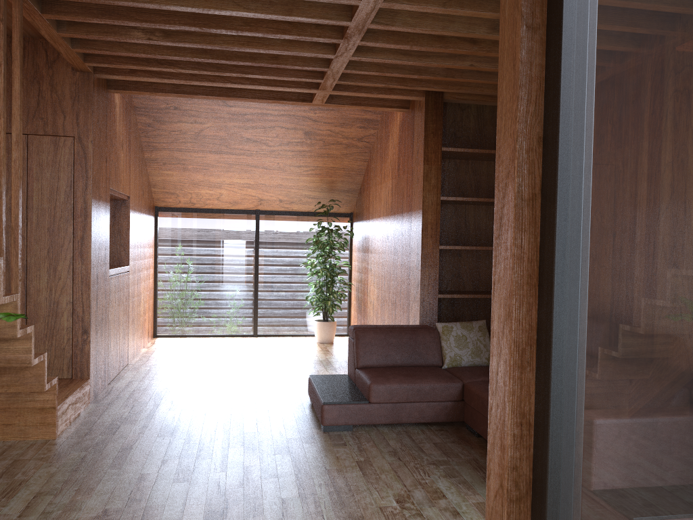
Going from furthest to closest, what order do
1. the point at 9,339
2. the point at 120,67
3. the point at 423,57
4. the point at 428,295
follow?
the point at 428,295 → the point at 120,67 → the point at 423,57 → the point at 9,339

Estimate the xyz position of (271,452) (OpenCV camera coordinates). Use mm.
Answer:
(-468, 1038, 3295)

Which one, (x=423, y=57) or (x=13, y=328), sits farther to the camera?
(x=423, y=57)

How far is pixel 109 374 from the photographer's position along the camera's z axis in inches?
190

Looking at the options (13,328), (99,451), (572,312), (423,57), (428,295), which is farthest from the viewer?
(428,295)

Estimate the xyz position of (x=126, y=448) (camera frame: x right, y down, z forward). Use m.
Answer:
(-1.27, 1.02, 3.31)

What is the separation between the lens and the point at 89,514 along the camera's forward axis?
2.50 m

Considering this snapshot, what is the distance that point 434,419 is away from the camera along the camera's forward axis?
379cm

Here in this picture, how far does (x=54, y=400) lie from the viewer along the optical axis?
343 cm

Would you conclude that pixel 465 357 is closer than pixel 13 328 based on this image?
No

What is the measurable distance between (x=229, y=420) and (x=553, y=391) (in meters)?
3.07

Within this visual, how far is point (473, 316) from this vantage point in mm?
5153

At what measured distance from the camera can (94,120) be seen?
4.19 metres

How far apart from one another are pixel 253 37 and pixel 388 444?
8.23 ft

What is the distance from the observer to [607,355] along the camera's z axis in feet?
3.33

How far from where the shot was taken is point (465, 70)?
4.08 meters

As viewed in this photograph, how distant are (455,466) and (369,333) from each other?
1.29 meters

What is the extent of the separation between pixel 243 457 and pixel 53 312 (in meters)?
1.88

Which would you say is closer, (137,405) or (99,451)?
(99,451)

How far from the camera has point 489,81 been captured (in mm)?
4125

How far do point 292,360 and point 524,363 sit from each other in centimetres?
488

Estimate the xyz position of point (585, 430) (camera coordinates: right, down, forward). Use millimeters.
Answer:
(411, 300, 1077)

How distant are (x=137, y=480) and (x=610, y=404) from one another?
251 centimetres
